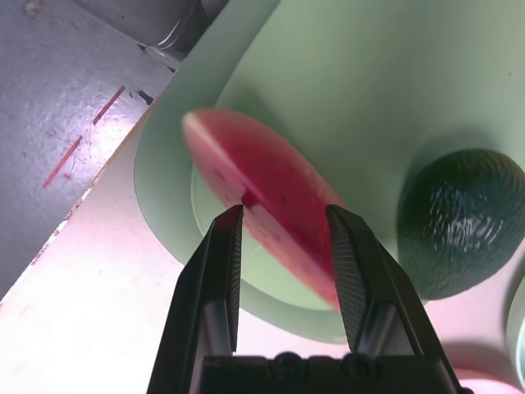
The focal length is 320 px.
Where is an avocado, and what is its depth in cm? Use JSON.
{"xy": [462, 207], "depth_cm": 15.2}
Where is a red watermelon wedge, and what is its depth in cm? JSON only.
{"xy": [248, 164], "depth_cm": 12.8}
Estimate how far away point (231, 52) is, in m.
0.153
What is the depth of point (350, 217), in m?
0.115
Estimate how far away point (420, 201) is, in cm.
16.5
